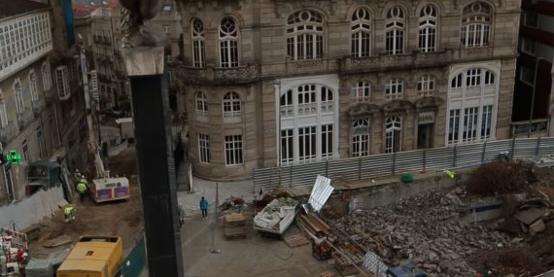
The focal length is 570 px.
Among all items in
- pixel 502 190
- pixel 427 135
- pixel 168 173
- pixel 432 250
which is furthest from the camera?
pixel 427 135

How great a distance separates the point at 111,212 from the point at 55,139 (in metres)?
12.6

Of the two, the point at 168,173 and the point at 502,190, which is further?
the point at 502,190

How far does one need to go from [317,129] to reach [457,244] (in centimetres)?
1322

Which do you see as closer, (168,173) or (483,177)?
(168,173)

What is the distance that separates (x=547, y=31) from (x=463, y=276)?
29.1 meters

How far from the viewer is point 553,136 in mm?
47735

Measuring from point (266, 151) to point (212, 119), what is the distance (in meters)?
4.54

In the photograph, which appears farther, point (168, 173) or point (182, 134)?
point (182, 134)

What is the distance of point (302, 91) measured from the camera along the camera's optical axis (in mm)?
40346

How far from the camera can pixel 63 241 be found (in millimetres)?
30689

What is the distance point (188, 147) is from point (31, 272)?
18.8m

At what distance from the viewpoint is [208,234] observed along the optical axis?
33008mm

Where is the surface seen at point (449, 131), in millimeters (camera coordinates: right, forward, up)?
(13497, 45002, 560)

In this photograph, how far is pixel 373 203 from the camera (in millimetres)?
37892

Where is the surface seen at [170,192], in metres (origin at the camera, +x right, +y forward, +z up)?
(-2.80, 15.11, -1.42)

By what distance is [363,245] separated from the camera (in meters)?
31.0

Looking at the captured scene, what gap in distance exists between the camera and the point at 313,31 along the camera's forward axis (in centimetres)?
3965

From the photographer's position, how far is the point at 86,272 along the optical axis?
24.6 metres

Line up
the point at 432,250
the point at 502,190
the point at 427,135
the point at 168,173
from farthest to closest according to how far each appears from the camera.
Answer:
the point at 427,135 → the point at 502,190 → the point at 432,250 → the point at 168,173

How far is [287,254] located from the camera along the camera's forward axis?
30.6m

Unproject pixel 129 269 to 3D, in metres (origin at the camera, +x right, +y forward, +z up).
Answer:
(-6.91, 27.02, -6.13)

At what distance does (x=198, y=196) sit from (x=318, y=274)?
12.4 meters
